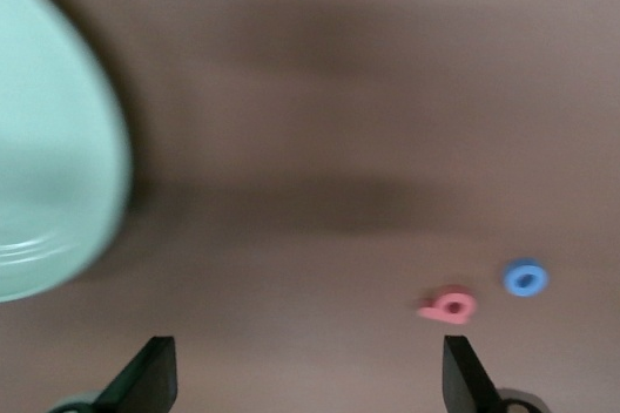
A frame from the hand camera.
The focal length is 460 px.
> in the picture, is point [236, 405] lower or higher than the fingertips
Point [236, 405] is lower in the picture.
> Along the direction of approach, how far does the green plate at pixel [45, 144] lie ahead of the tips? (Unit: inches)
The green plate at pixel [45, 144]: 2.8 inches.
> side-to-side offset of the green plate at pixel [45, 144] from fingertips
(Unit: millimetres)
139 millimetres to the left to line up with the green plate at pixel [45, 144].
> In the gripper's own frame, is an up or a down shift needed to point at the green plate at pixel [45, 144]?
For pointing at the green plate at pixel [45, 144], the required vertical shift in the end effector's frame is up.
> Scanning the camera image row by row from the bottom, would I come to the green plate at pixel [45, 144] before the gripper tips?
No.
